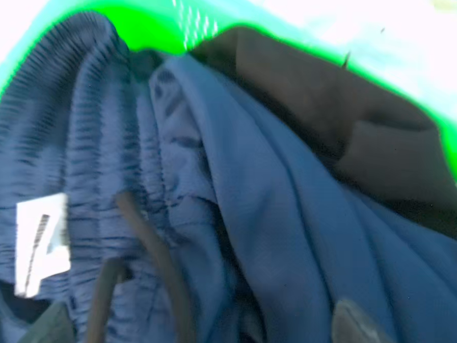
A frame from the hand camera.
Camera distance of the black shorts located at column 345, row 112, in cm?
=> 16cm
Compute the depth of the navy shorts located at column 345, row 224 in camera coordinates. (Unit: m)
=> 0.12m
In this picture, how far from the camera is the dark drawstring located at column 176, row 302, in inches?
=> 5in
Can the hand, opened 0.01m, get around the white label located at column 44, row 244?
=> no
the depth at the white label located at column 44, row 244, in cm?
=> 14cm
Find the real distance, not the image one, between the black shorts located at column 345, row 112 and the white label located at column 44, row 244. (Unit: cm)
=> 14cm
